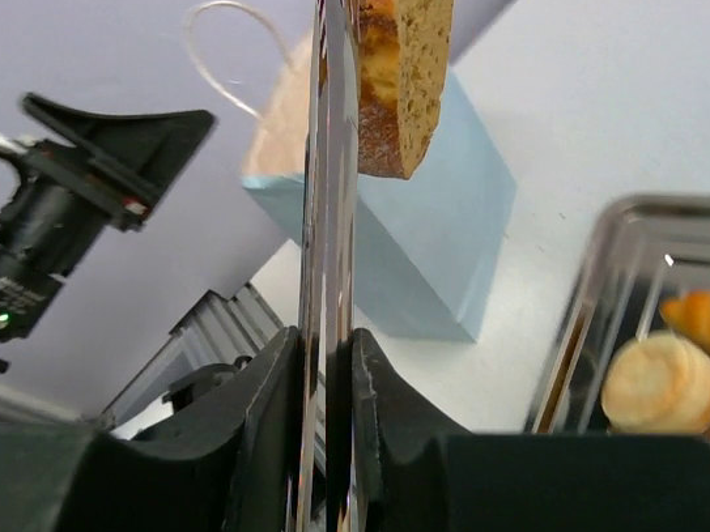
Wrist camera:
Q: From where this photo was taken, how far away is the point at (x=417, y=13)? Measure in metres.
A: Around 0.162 meters.
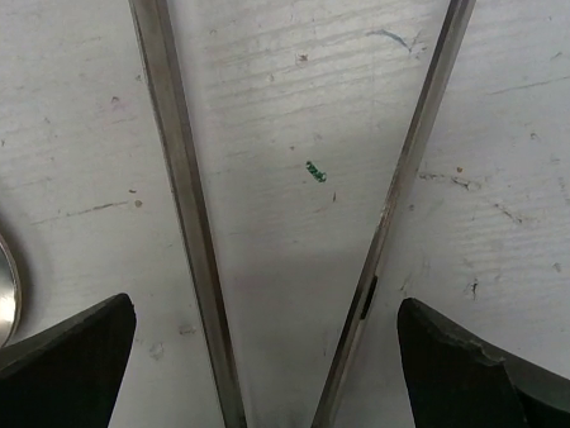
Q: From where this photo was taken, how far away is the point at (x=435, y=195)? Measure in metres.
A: Around 0.157 meters.
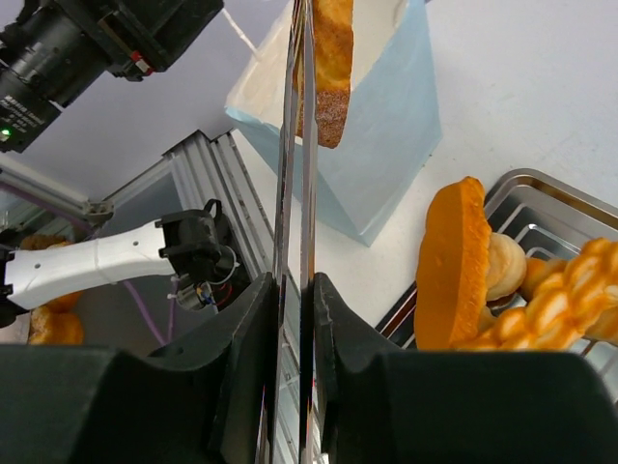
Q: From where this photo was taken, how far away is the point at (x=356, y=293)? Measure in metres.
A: Around 0.539 meters.
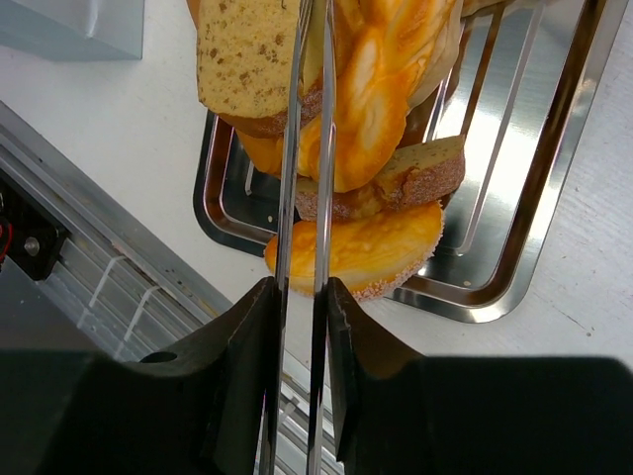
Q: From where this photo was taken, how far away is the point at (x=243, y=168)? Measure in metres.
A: Around 0.318 meters.
